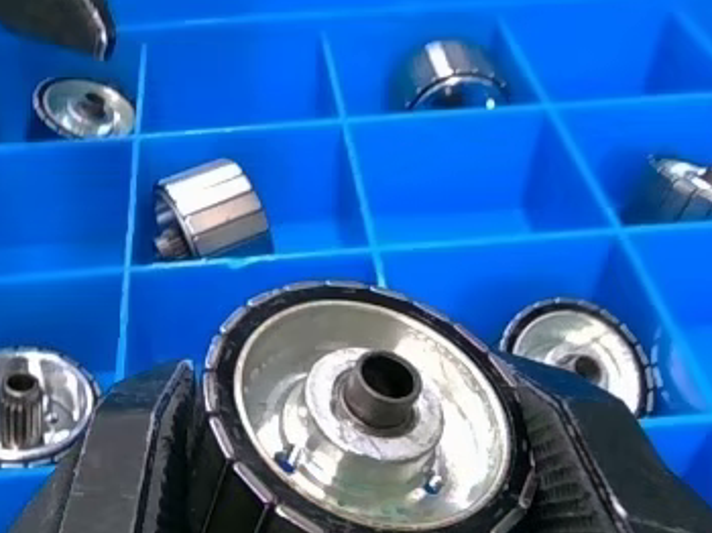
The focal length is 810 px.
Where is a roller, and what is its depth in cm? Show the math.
Position in the image: (361, 456)
Opposite edges: (201, 455), (534, 483)
Size in the image = sqrt((534 - 201)^2 + (483 - 455)^2) = 334 px
Actual size: about 3.3 cm
Distance from the camera = focal length * actual size / size in the image = 810 * 3.3 / 334 = 8.0 cm
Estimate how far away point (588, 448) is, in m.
0.073
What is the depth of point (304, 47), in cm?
23.6
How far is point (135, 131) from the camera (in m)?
0.214
